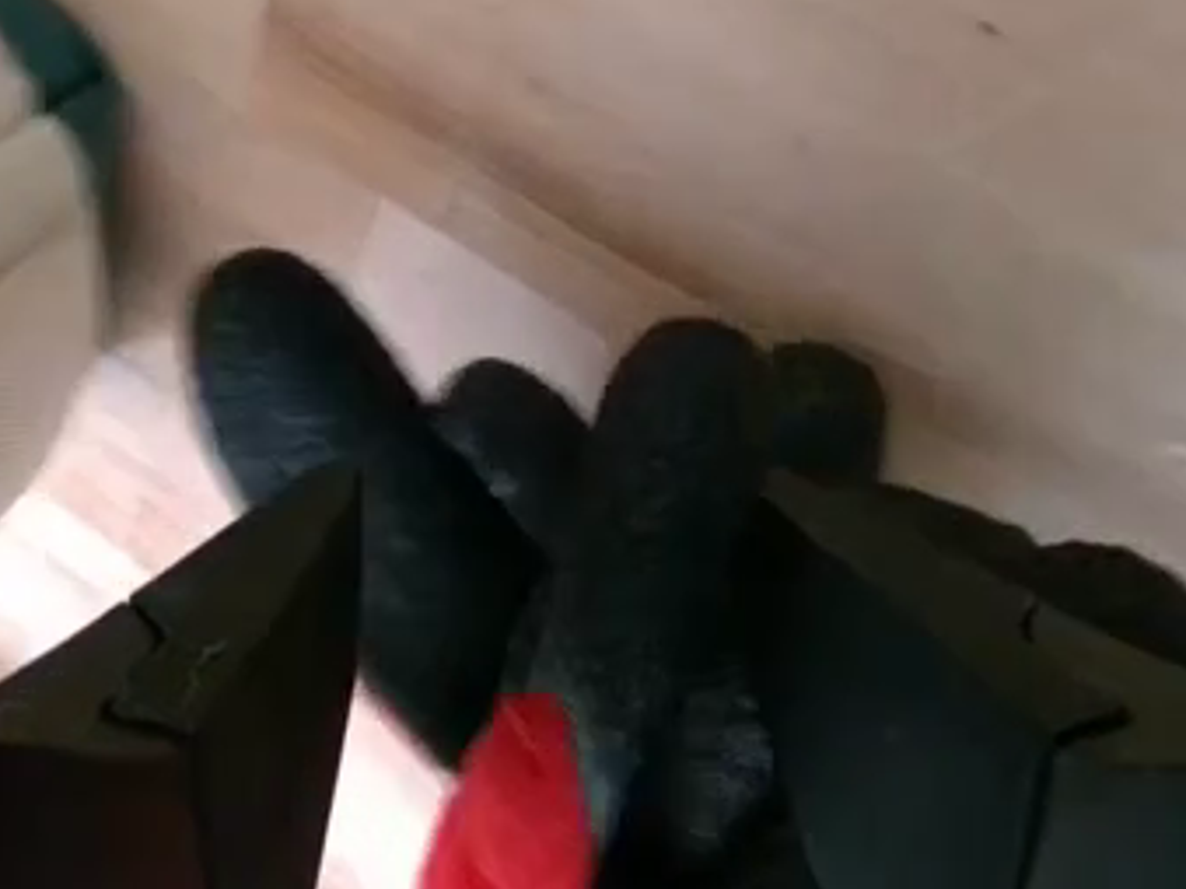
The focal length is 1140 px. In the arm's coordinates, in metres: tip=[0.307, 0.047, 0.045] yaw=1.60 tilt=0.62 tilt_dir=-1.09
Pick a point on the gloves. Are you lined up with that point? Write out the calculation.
Gloves: at (620, 603)
Spot straight below the gripper: (556, 516)
Gap right in the image ~ 0.010 m
Gap up in the image ~ 0.000 m
Image right, in the arm's axes = (cos(yaw), sin(yaw)) = (cos(1.60), sin(1.60)) = (-0.029, 1.000)
Image up, in the arm's axes = (-sin(yaw), cos(yaw)) = (-1.000, -0.029)
Move = gap right * image right + gap up * image up = 0.010 * (-0.029, 1.000) + 0.000 * (-1.000, -0.029) = (0.000, 0.010) m
New position = tip + move = (0.307, 0.047) + (0.000, 0.010) = (0.307, 0.057) m
Length of the move = sqrt(0.000**2 + 0.010**2) = 0.010 m
Lined up (within 0.02 m)? 0.010 < 0.02, so yes
